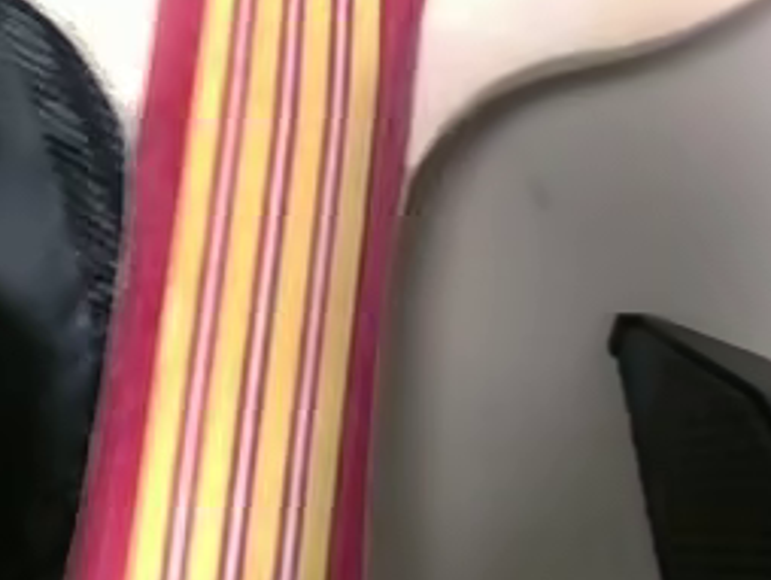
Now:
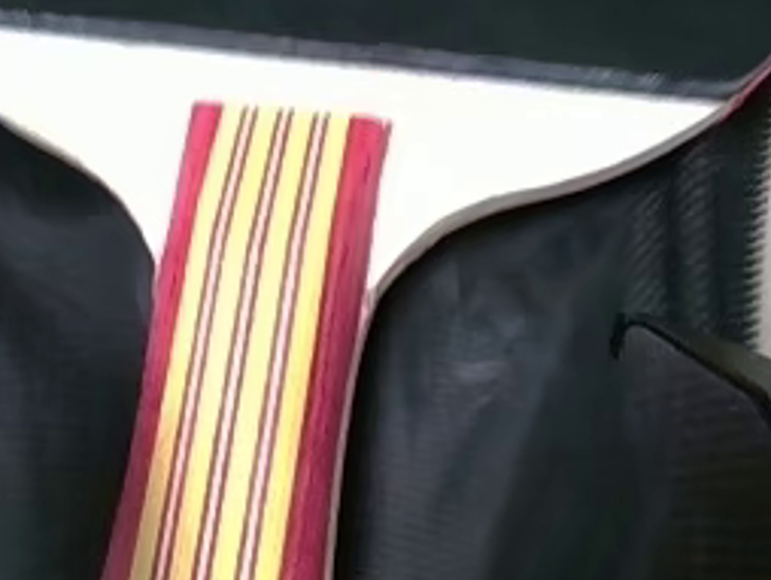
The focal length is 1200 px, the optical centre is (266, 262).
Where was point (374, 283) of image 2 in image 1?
moved
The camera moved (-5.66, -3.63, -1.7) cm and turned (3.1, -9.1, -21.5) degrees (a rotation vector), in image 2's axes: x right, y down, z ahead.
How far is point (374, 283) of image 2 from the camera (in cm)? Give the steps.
Match in image 1: it moved, so can't triangulate
Depth by eye ≈ 15.6 cm
